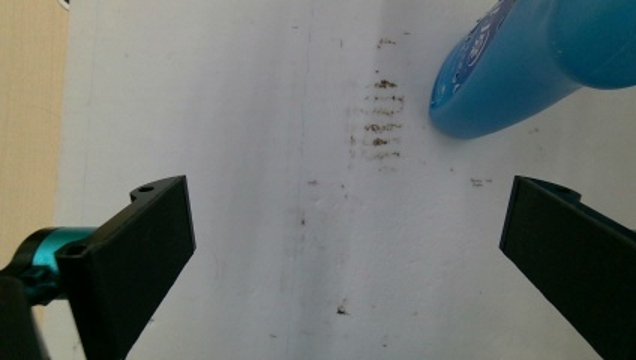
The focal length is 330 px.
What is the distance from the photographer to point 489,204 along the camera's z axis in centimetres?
24.9

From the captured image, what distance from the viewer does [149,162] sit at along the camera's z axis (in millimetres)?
264

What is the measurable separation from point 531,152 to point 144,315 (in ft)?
0.90

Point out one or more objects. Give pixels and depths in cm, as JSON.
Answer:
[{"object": "bottle", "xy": [540, 60], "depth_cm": 12.0}]

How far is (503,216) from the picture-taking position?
9.77 inches

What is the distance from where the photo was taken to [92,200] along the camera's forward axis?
0.27 meters

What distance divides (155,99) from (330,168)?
0.504 ft

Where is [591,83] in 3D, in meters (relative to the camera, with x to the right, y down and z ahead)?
(0.093, -0.033, 0.109)

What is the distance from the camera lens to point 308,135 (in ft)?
0.84

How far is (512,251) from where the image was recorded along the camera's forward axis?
9.6 cm

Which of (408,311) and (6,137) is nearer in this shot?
(408,311)

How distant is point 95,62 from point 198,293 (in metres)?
0.21

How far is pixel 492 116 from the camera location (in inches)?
6.99

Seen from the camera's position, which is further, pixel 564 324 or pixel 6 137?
pixel 6 137

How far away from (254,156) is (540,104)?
0.623 feet

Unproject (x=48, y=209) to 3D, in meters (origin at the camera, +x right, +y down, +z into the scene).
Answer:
(-0.239, 0.026, 0.287)

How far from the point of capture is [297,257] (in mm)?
257
